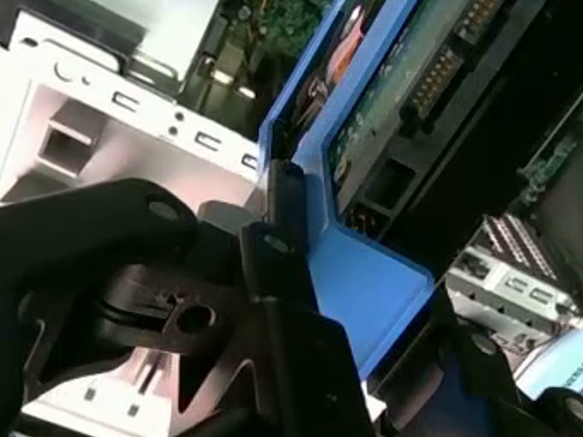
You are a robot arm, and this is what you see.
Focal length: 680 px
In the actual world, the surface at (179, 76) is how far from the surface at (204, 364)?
21.0 centimetres
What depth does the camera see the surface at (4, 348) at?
7.2 centimetres
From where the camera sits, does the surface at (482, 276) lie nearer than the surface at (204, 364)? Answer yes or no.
no
